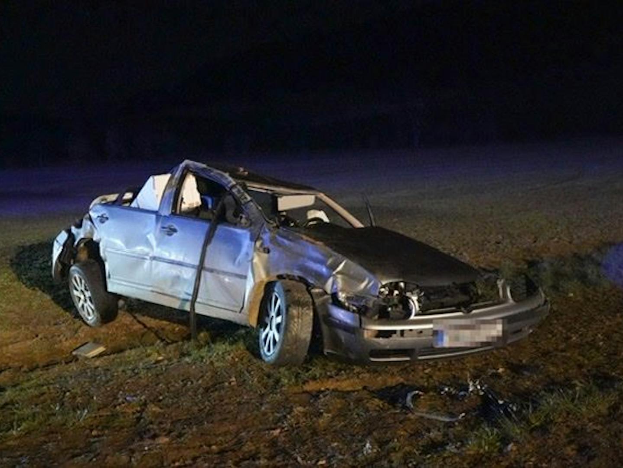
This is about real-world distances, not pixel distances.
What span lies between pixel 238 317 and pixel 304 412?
1319 millimetres

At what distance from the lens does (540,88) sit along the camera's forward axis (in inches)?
2003

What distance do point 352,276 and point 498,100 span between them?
44361mm

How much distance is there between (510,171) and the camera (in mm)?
21167

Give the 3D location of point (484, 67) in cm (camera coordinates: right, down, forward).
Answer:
(1409, -1355, 6328)

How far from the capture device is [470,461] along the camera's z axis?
3878 mm

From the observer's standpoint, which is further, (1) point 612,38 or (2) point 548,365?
(1) point 612,38

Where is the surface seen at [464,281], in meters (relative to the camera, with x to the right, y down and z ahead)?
(1.03, 0.32, 5.27)

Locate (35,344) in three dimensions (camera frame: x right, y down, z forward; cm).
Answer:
(-241, 96, 675)

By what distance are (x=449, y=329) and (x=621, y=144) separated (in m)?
26.1

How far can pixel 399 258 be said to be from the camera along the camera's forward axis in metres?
5.38

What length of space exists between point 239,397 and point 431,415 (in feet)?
4.10

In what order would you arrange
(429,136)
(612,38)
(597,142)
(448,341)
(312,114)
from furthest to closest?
(612,38)
(312,114)
(429,136)
(597,142)
(448,341)

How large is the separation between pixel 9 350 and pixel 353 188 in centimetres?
1250

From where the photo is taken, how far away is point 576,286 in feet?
25.3

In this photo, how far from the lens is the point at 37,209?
1621 cm

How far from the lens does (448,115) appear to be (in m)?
41.0

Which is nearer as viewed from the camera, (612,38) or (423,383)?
(423,383)

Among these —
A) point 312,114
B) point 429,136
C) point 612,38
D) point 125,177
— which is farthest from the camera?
point 612,38

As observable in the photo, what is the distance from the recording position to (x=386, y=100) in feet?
162

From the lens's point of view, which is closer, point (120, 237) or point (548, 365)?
point (548, 365)

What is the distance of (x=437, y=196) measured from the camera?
53.2 feet

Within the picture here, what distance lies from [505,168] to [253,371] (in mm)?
18049
